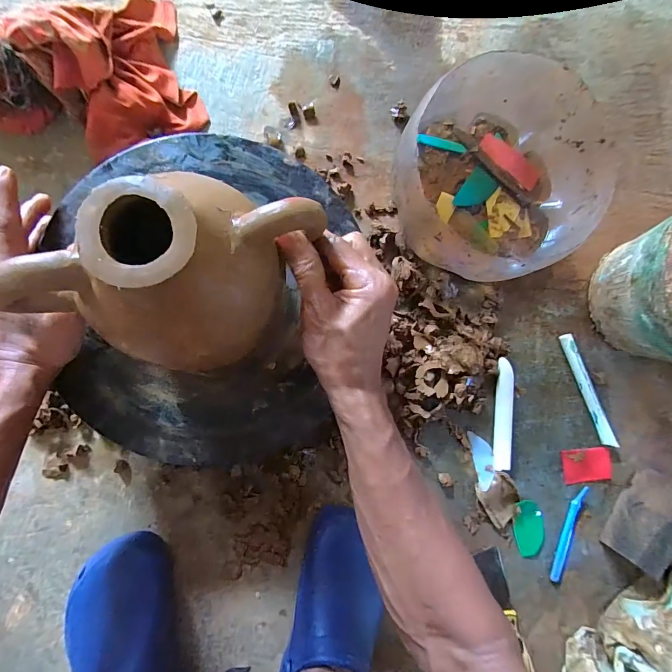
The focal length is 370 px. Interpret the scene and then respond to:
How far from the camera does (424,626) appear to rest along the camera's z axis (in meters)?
0.284

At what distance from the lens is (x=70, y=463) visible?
0.434 meters

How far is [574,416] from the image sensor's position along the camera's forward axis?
0.523m

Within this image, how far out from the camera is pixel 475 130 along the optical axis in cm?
50.3

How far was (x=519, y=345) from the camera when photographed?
1.720 feet

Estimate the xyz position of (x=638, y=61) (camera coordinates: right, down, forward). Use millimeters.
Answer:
(468, -425, 573)

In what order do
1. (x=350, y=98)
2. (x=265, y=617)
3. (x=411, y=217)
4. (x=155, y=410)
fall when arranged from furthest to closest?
1. (x=350, y=98)
2. (x=265, y=617)
3. (x=411, y=217)
4. (x=155, y=410)

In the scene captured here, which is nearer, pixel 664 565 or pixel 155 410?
pixel 155 410

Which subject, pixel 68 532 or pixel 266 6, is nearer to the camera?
pixel 68 532

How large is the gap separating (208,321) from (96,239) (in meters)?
0.080

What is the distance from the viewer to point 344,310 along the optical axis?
0.269 m

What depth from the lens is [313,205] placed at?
24.5 centimetres

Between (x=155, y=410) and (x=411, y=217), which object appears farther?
(x=411, y=217)

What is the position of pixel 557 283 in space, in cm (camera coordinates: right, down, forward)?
(31.3, -7.4, 52.4)

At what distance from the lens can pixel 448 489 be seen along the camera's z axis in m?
0.494

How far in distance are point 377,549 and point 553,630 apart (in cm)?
40.4

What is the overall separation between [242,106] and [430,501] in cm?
51.0

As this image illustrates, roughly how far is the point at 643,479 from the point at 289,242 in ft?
1.915

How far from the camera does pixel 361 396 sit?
279 millimetres

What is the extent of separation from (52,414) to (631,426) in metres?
0.762

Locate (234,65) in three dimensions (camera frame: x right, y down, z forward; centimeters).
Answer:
(-13.2, -35.3, 48.3)

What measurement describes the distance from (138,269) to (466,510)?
493 mm

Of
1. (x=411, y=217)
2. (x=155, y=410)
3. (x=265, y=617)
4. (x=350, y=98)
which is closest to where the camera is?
(x=155, y=410)
